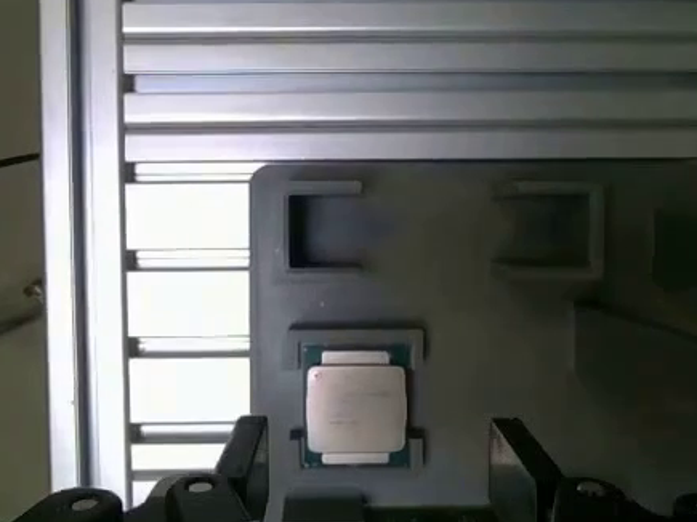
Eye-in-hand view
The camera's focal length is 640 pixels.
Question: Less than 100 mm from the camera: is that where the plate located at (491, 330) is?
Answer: No.

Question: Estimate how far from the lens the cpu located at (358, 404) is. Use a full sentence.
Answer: Relative to the camera, the cpu located at (358, 404) sits at a depth of 269 mm.

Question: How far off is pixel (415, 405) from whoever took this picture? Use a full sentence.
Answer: The scene depth at pixel (415, 405) is 286 mm.

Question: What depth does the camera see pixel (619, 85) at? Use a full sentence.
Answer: The scene depth at pixel (619, 85) is 285 mm.

